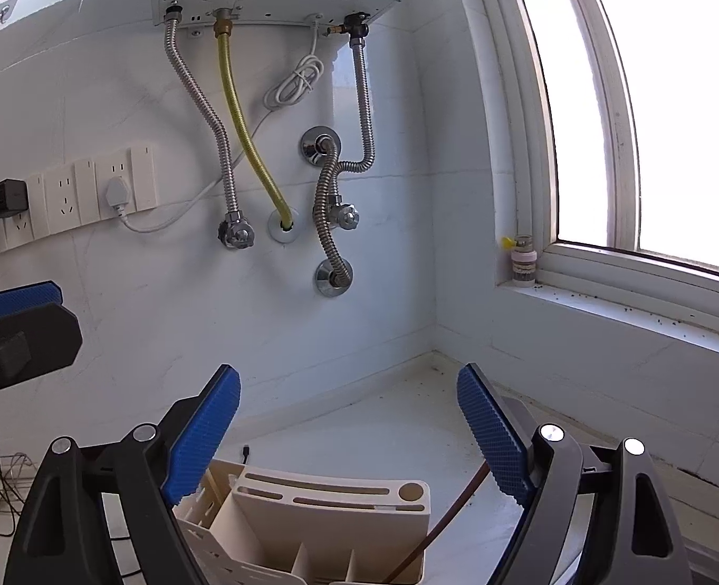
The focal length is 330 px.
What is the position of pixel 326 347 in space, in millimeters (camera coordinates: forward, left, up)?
(550, 56, -95)

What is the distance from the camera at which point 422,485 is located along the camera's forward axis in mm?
215

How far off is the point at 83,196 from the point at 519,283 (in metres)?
0.663

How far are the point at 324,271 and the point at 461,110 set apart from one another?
35.6cm

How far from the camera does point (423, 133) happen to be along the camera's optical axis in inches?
21.49

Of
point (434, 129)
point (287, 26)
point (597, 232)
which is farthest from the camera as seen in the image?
point (434, 129)

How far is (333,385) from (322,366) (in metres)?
0.048

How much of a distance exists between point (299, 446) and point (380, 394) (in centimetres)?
19.4

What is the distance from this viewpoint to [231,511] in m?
0.204

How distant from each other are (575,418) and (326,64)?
0.687 meters

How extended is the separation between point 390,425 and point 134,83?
2.186 feet

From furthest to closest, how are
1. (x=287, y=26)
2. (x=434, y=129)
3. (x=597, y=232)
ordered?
(x=434, y=129) > (x=597, y=232) > (x=287, y=26)

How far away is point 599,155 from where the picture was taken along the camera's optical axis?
37.0 centimetres

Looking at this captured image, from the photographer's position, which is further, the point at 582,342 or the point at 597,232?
the point at 597,232

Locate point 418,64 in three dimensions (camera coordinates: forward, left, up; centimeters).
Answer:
(50.2, -11.8, 43.3)

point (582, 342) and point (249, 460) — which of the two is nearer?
point (582, 342)

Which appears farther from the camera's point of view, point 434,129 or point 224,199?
point 434,129

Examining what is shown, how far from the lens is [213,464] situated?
249mm

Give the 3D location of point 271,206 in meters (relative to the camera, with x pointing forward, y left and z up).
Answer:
(0.446, 0.127, 0.124)

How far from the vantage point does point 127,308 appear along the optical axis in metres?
0.371

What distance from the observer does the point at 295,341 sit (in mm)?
518

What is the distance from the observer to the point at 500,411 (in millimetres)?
86

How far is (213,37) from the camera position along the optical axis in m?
0.327
